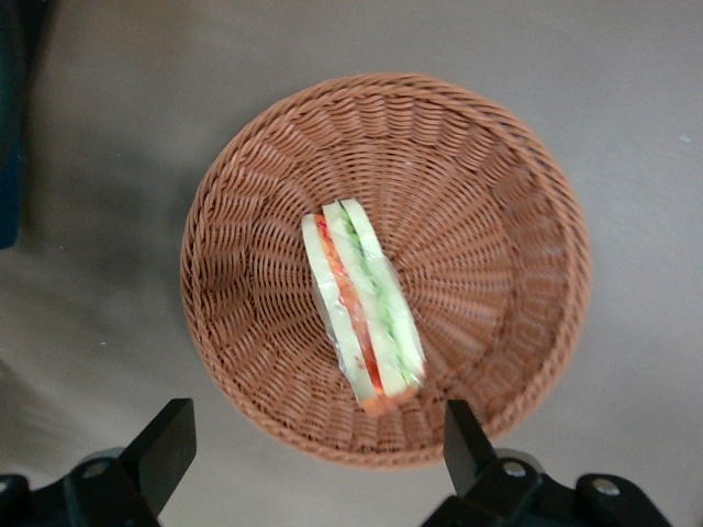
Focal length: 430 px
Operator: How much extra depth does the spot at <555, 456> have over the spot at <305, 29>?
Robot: Along the optical axis, the spot at <555, 456> lies beyond the spot at <305, 29> by 0.060 metres.
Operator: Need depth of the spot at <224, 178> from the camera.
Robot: From the viewpoint of this photo, the spot at <224, 178> is 0.296 metres away.
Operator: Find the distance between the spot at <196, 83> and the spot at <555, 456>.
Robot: Between the spot at <196, 83> and the spot at <555, 456>, the distance is 0.445 metres.
